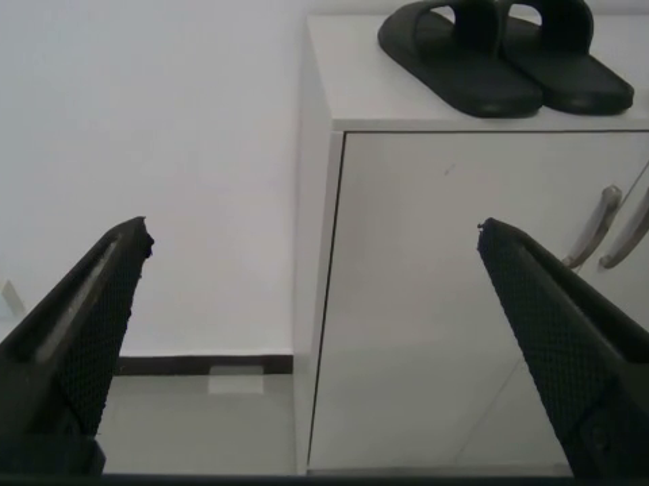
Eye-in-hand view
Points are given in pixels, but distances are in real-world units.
* **point-to-point distance pixel (465,434)–pixel (141,357):** 60 cm
* **pixel (242,123) camera range:** 56 cm
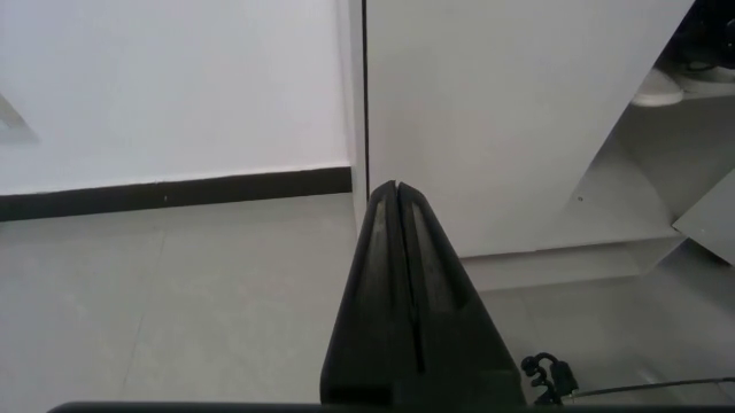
* **point-to-point distance pixel (456,123)–pixel (84,249):** 68 cm
* **pixel (269,23) camera range:** 49 cm
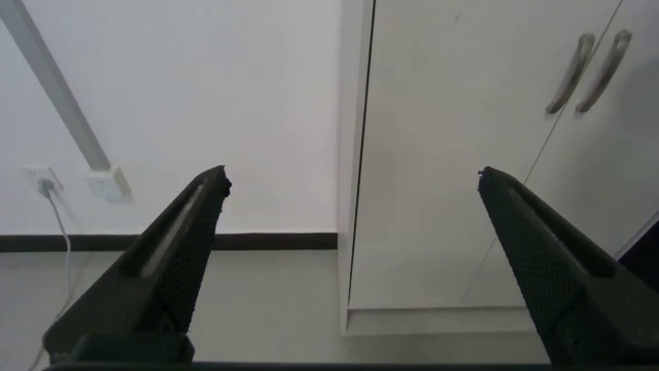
* **point-to-point distance pixel (413,183)–pixel (441,294):** 31 cm
* **pixel (54,259) camera range:** 88 cm
